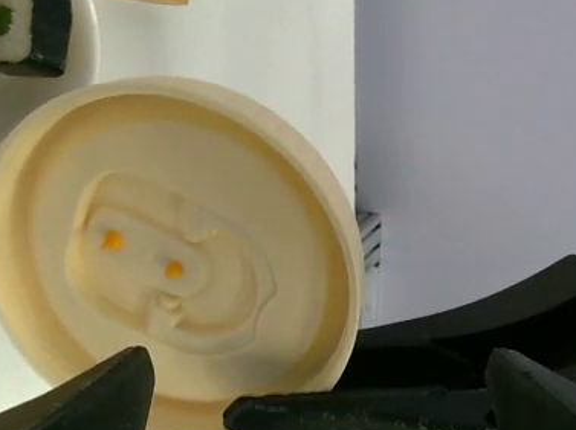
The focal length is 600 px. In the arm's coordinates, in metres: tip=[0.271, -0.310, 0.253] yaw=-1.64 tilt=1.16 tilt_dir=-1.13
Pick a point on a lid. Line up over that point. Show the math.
Lid: at (161, 217)
Spot straight below the gripper: (72, 294)
Error right in the picture ≈ 0.012 m
Error up in the picture ≈ 0.026 m
Picture right, in the arm's axes = (cos(yaw), sin(yaw)) = (cos(-1.64), sin(-1.64)) = (-0.069, -0.998)
Picture up, in the arm's axes = (-sin(yaw), cos(yaw)) = (0.998, -0.069)
Move = error right × picture right + error up × picture up = 0.012 × (-0.069, -0.998) + 0.026 × (0.998, -0.069) = (0.025, -0.014) m
New position = tip + move = (0.271, -0.310) + (0.025, -0.014) = (0.296, -0.324) m
Length of the move = √(0.025² + (-0.014)²) = 0.029 m
Lined up before moving (within 0.02 m)? 0.029 ≥ 0.02, so no
